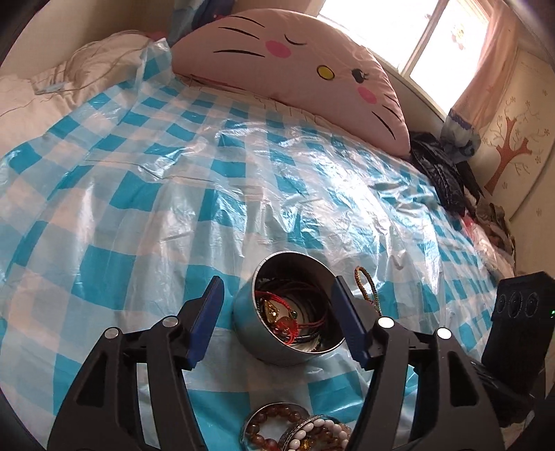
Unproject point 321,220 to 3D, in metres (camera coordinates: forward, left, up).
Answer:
(0.319, -0.069, 0.009)

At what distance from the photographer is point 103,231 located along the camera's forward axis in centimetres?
16.5

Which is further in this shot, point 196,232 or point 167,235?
point 196,232

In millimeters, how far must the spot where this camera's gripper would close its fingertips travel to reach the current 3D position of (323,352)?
70

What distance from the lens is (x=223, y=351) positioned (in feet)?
0.488

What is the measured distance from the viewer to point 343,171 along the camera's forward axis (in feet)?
1.641

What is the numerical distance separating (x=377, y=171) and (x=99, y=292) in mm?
728

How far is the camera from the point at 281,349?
0.136 m

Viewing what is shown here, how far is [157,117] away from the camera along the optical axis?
0.368m

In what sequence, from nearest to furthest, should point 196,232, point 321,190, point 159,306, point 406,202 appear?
point 159,306 → point 196,232 → point 321,190 → point 406,202

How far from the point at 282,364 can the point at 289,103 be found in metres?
0.808

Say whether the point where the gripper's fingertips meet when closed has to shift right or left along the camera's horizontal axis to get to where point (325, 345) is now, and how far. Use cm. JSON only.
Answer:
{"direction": "right", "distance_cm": 4.6}

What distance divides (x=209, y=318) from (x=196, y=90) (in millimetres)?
718

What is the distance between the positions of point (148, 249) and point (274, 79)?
0.735 metres

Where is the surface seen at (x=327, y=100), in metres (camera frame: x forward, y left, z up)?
(0.692, -0.197, 0.475)

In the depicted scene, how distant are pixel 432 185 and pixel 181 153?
3.179 ft

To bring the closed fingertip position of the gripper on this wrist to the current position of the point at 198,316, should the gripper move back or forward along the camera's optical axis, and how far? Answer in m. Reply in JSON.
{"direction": "back", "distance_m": 0.047}

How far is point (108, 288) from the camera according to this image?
13.8 centimetres

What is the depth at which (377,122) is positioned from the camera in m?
0.735

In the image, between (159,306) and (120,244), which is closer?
(159,306)

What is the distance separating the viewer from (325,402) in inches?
5.61

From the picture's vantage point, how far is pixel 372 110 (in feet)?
2.332

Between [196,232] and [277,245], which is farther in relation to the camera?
[277,245]

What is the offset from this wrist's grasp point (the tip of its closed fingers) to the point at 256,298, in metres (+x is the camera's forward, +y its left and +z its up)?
(0.052, 0.017, -0.030)

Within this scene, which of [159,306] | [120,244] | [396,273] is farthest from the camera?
[396,273]

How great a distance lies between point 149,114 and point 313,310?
481mm

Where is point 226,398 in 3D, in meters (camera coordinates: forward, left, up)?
(0.121, 0.037, -0.132)
